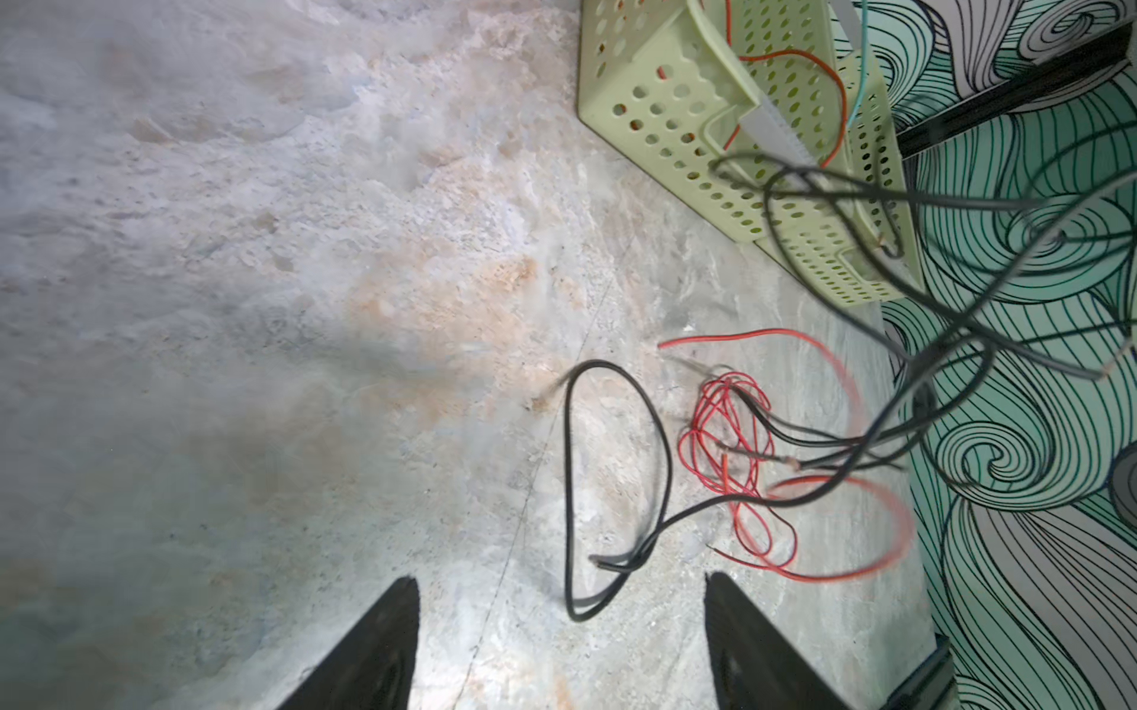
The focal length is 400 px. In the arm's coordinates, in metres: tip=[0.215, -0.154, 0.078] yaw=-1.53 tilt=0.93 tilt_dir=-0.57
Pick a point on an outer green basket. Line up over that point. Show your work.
Outer green basket: pixel (669, 90)
Spot straight below the gripper: (436, 553)
Error right in the picture ≈ 0.091 m
Error up in the picture ≈ 0.211 m
Picture right, in the arm's axes = (cos(yaw), sin(yaw)) = (cos(-1.53), sin(-1.53)) = (0.041, -0.999)
Picture up, in the arm's axes = (-sin(yaw), cos(yaw)) = (0.999, 0.041)
Move = error right * picture right + error up * picture up = 0.091 * (0.041, -0.999) + 0.211 * (0.999, 0.041) = (0.215, -0.082) m
Target = tip + move = (0.215, -0.154) + (0.215, -0.082) = (0.430, -0.236) m
Distance to move = sqrt(0.215^2 + (-0.082)^2) = 0.230 m
Lined up to begin with (within 0.02 m)? 0.230 >= 0.02, so no
